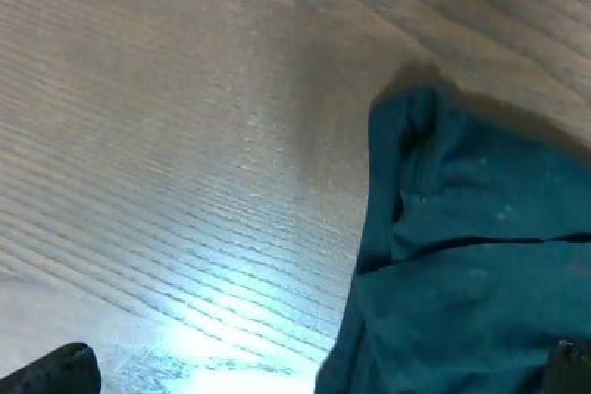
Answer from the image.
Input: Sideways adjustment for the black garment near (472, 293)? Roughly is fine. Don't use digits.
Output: right: eight centimetres
